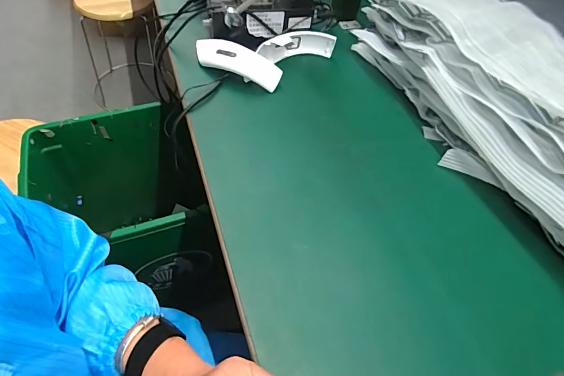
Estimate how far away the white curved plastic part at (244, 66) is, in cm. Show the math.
Opposite edges: (195, 45), (281, 78)
True size ≈ 15.8 cm
Apparent size = sqrt((281 - 195)^2 + (78 - 45)^2) = 92 px
Focal length ≈ 370 px
Depth = focal length * true size / apparent size = 370 * 15.8 / 92 = 63.5 cm
